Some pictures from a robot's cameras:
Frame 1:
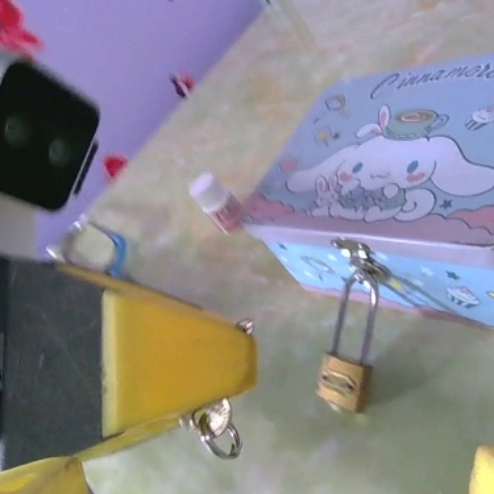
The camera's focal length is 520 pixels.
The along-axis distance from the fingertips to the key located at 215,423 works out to 45 mm.
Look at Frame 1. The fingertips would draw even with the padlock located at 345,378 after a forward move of 155 mm.
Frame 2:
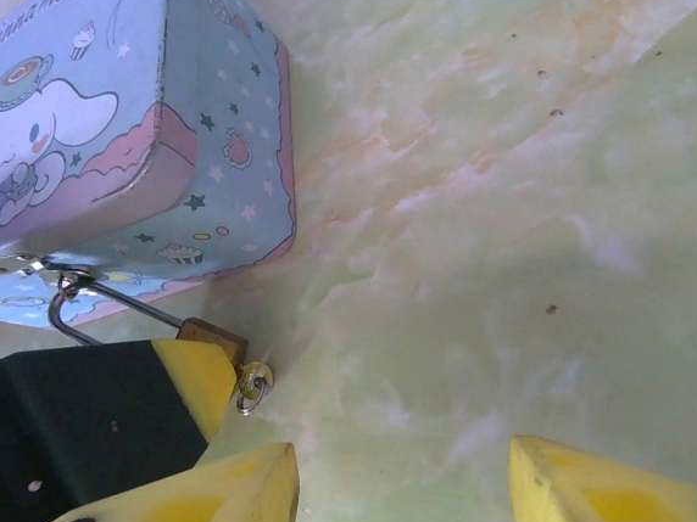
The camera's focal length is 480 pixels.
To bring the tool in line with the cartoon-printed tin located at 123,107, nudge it left.
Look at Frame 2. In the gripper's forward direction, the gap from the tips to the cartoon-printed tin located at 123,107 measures 95 mm.
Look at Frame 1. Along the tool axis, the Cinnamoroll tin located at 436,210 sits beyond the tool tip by 153 mm.
